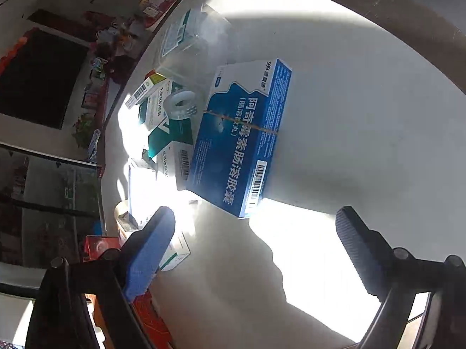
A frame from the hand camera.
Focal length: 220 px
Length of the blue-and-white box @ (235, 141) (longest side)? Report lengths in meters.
0.123 m.
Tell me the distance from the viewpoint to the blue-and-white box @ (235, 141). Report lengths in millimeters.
169 mm.
